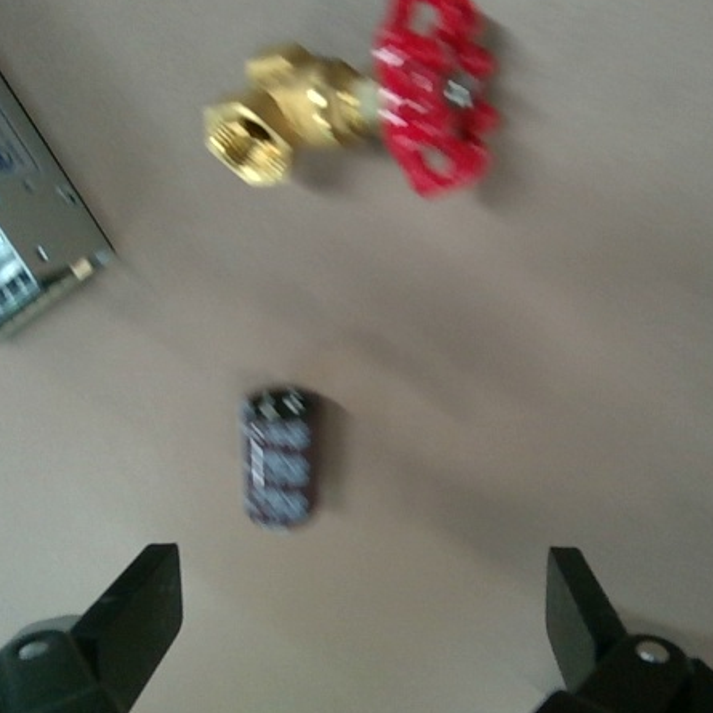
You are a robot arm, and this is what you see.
Question: Rotating the picture 90 degrees counterclockwise, which would sit farther left, the valve handle or the dark electrolytic capacitor?
Answer: The valve handle.

Question: If the valve handle and the dark electrolytic capacitor were both pushed rightward across the camera's view, which of the valve handle or the dark electrolytic capacitor would be in the lead?
Answer: The valve handle.

Question: If a visual-servo error is the valve handle's pixel position minus the dark electrolytic capacitor's, does the x part of that error point left or right?
Answer: Right.

Question: Moving straight from the camera at a steady speed, which of the valve handle or the dark electrolytic capacitor would be reached sooner?
Answer: The valve handle.

Question: Of the dark electrolytic capacitor and the valve handle, is the valve handle the one that isn't nearer the camera?
Answer: No.

